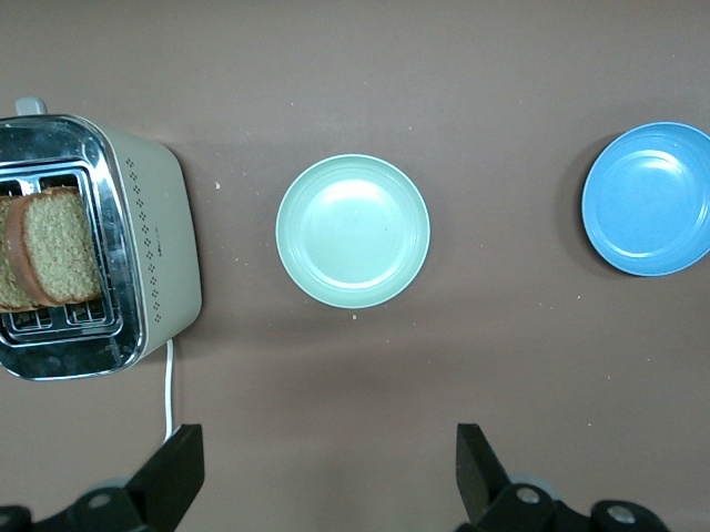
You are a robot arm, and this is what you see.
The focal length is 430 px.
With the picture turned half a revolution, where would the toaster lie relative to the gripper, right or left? right
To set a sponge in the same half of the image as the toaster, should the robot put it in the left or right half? left
